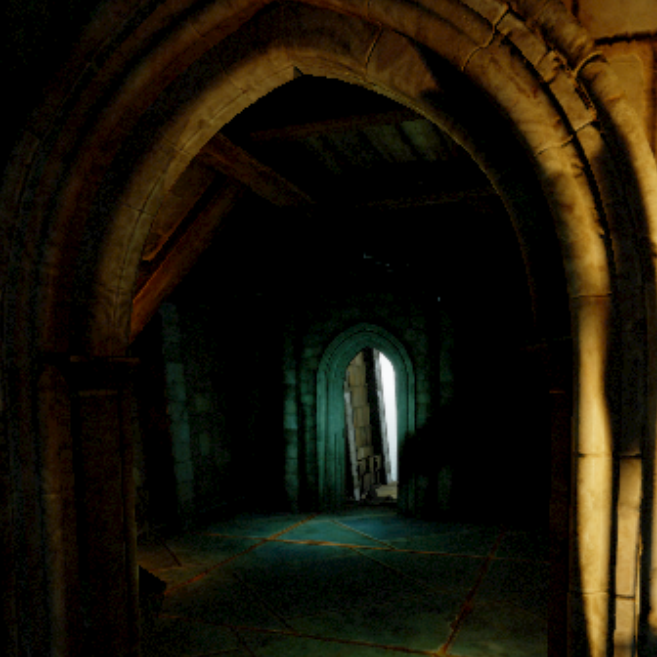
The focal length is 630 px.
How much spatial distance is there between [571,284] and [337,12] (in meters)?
1.36

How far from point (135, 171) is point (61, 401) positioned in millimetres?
1074

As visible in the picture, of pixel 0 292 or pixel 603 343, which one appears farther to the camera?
pixel 0 292

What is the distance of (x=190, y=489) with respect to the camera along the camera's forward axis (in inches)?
513

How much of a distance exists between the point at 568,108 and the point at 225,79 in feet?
4.49

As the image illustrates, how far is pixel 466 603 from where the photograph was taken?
26.0 feet

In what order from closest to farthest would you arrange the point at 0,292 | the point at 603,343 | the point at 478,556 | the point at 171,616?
the point at 603,343
the point at 0,292
the point at 171,616
the point at 478,556

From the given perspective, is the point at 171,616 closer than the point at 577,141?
No

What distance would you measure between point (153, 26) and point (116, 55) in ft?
0.61

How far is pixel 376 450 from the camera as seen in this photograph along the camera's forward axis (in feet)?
76.5

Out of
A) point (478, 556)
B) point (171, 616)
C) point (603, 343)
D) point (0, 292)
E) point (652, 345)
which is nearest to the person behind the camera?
point (652, 345)

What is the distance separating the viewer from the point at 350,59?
100 inches

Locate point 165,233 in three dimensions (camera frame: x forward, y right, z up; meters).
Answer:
(5.36, -1.32, 0.71)

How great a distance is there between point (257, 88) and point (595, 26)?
4.43ft

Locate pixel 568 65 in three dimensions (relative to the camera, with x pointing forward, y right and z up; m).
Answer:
(2.05, 0.72, 0.76)

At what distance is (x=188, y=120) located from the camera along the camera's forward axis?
2.83 meters

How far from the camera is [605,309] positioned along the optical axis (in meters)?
2.00

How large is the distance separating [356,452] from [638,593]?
1893 cm

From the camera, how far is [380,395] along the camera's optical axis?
23.8 meters

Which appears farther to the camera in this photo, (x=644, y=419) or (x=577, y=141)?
(x=577, y=141)

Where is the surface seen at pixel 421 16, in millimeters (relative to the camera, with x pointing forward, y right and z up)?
(2267, 308, 980)

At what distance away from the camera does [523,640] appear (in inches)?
263

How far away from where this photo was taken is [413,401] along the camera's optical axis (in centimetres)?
1364
